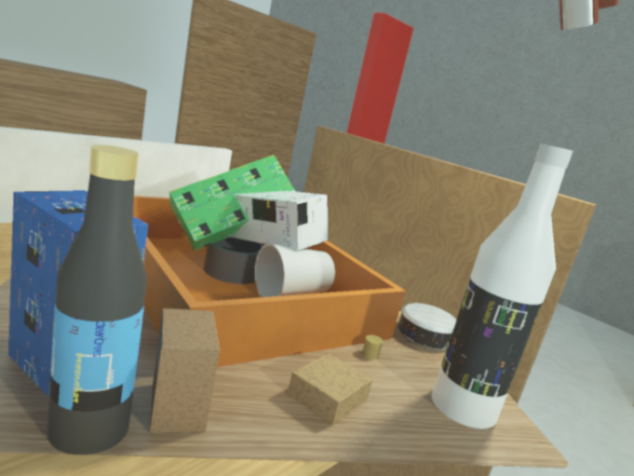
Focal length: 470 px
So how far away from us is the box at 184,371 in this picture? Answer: 38.8 centimeters.
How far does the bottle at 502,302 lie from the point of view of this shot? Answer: 46.2 centimeters.
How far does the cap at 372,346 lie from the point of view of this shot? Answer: 58.8 centimeters.
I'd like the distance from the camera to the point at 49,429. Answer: 36.6 centimeters.
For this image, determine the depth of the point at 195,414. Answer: 40.4 centimeters.
